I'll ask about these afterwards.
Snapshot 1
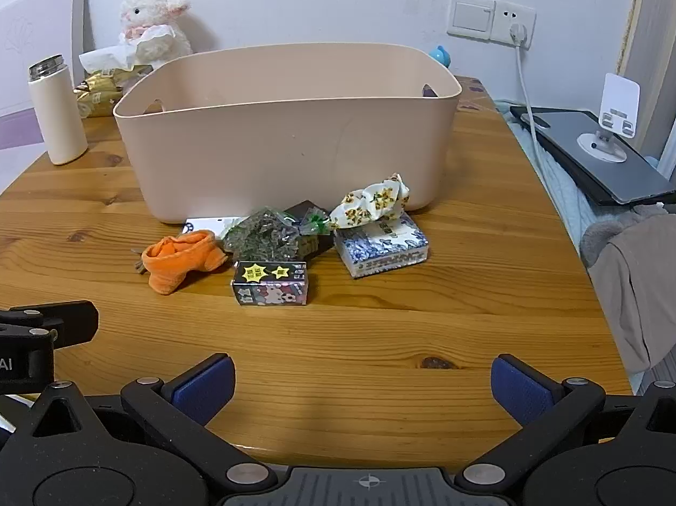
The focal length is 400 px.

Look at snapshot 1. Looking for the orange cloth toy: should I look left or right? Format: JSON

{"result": "left"}

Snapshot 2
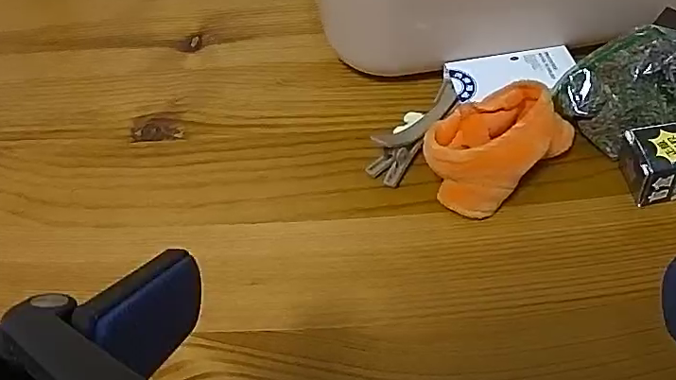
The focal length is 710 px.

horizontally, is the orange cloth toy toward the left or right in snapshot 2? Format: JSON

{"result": "right"}

